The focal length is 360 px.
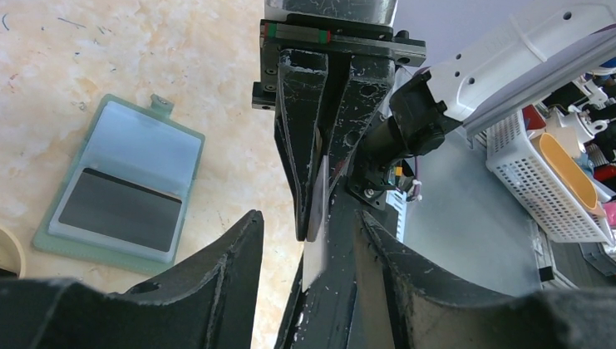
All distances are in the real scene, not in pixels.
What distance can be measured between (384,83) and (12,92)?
1.042 feet

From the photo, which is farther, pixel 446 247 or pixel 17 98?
pixel 446 247

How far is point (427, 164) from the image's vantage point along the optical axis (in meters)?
0.661

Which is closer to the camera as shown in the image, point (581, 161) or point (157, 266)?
point (157, 266)

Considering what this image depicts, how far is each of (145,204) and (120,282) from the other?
0.066 m

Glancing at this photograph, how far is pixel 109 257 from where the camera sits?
28.4 centimetres

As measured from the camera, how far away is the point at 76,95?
0.331 m

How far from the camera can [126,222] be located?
0.969 ft

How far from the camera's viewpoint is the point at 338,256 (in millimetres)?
435

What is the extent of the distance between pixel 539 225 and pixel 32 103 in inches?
37.87

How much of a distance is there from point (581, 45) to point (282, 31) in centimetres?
73.8

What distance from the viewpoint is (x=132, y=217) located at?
30.0cm

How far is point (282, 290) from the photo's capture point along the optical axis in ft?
1.220

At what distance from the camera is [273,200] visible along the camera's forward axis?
0.415 m

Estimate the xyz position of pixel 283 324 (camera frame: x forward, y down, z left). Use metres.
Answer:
(0.357, 0.149, 0.024)

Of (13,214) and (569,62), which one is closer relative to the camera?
(13,214)

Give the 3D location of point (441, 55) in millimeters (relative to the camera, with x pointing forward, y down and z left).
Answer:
(744, -249, -279)
